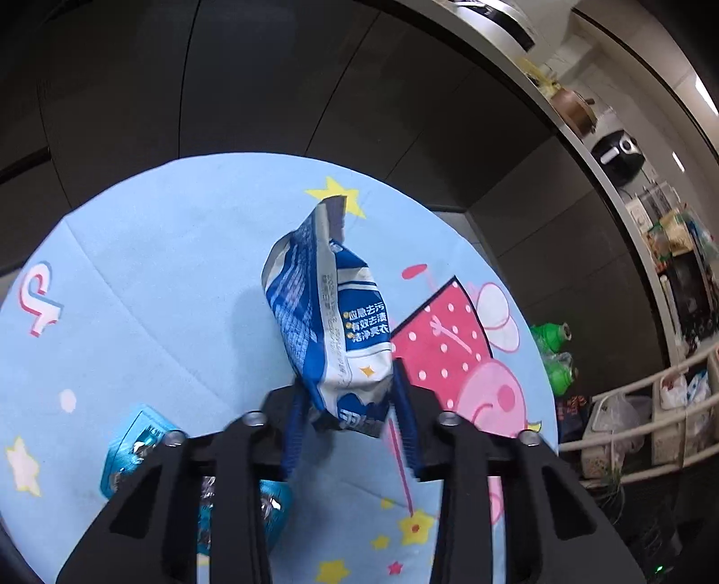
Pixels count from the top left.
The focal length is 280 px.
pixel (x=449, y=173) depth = 100.3 cm
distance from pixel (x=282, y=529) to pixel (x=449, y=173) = 119.3 cm
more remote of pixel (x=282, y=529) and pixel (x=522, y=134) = Pixel (x=522, y=134)
